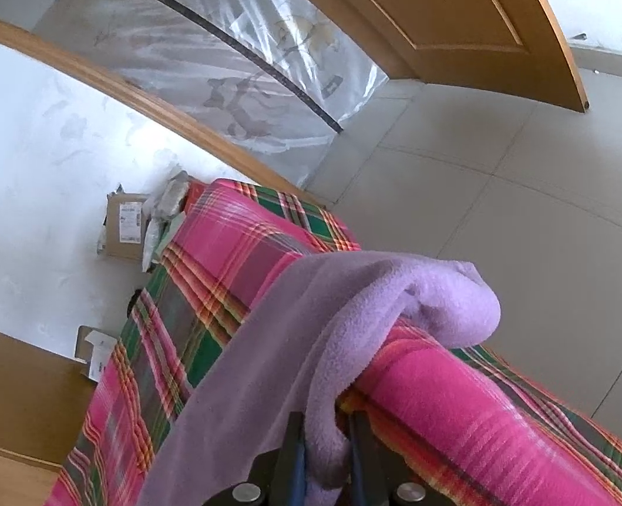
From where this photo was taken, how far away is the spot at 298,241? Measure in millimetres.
around 246 mm
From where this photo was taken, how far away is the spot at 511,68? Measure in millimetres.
around 942 mm
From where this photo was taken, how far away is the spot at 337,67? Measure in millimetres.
around 1592 mm
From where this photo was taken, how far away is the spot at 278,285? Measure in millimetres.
around 190 mm
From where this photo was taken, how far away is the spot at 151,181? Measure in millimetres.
around 1152 mm
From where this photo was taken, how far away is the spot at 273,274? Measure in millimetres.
around 210 mm
